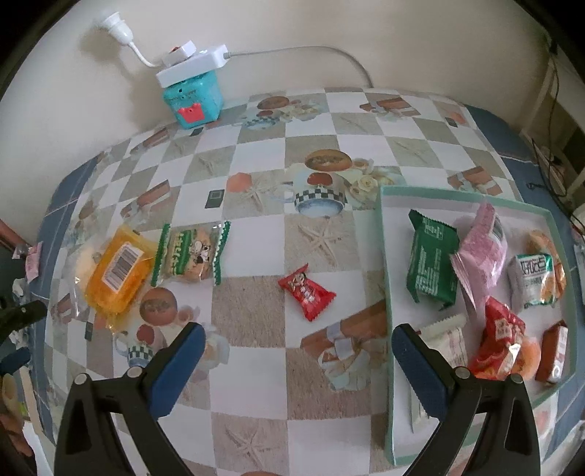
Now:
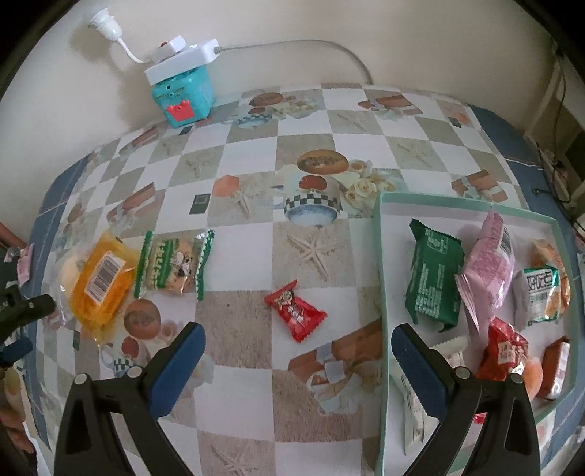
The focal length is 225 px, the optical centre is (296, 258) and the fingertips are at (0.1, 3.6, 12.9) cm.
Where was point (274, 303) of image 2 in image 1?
[287, 285]
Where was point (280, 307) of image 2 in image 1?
[293, 288]
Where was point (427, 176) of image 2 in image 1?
[425, 172]
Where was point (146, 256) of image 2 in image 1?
[164, 245]
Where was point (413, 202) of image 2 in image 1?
[411, 195]
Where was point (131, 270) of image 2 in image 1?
[149, 259]
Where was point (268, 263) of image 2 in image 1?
[280, 251]
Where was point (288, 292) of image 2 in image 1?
[300, 274]
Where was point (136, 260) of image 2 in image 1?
[154, 250]
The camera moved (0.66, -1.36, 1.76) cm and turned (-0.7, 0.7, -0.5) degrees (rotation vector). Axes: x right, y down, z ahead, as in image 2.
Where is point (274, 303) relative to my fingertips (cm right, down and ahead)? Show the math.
Match in image 1: (287, 285)
Lens distortion: small
Without the rotation = (287, 285) rotated by (0.7, -0.7, 0.5) degrees = (284, 282)
Parallax in y = 282 − 303 = -21 px
Pixels from centre = 282 − 258 = 24 px
Depth = (focal length × move down − pixels from centre × move ahead) ÷ parallax = (225 × (-1.36) − 24 × 1.76) ÷ (-21) = (-306 − 42.24) ÷ (-21) = -348.24 ÷ (-21) = 16.6 cm
Right of the camera = (x − centre x) × depth ÷ focal length = (274 − 296) × 16.6 ÷ 225 = -1.6 cm
Down from the camera = (y − centre y) × depth ÷ focal length = (303 − 258) × 16.6 ÷ 225 = 3.3 cm
Offset = (right, down, depth) − fingertips = (-1.6, 3.3, 16.6) − (0.1, 3.6, 12.9) = (-1.7, -0.3, 3.7) cm
Between the fingers? no
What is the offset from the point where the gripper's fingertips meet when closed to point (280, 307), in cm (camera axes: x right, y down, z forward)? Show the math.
Match in image 1: (293, 288)
Lens distortion: small
Without the rotation = (293, 288) rotated by (0.7, -0.7, 0.5) degrees = (290, 285)
Parallax in y = 285 − 307 = -22 px
Pixels from centre = 285 − 258 = 27 px
Depth = (focal length × move down − pixels from centre × move ahead) ÷ parallax = (225 × (-1.36) − 27 × 1.76) ÷ (-22) = (-306 − 47.52) ÷ (-22) = -353.52 ÷ (-22) = 16.1 cm
Right of the camera = (x − centre x) × depth ÷ focal length = (280 − 296) × 16.1 ÷ 225 = -1.1 cm
Down from the camera = (y − centre y) × depth ÷ focal length = (307 − 258) × 16.1 ÷ 225 = 3.5 cm
Offset = (right, down, depth) − fingertips = (-1.1, 3.5, 16.1) − (0.1, 3.6, 12.9) = (-1.2, -0.1, 3.2) cm
Between the fingers? no
